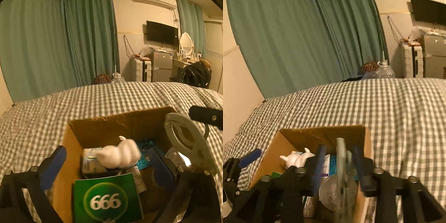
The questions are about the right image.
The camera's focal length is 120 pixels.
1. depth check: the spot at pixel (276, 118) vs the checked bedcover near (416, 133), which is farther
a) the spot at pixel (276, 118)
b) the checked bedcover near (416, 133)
a
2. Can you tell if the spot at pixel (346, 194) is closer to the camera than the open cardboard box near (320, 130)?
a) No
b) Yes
b
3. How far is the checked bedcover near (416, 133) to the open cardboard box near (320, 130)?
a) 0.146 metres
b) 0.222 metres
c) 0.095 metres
b
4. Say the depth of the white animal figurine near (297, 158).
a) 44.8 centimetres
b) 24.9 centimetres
b
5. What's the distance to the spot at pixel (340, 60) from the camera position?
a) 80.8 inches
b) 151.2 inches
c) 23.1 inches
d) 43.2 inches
a
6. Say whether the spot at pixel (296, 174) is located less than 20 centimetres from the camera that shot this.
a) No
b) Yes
b
